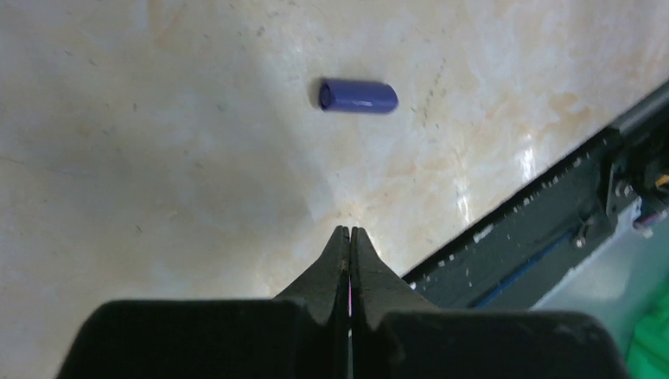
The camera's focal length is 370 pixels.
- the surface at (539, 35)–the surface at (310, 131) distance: 14cm.
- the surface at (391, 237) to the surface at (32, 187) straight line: 15cm.
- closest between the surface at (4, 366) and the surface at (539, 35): The surface at (4, 366).
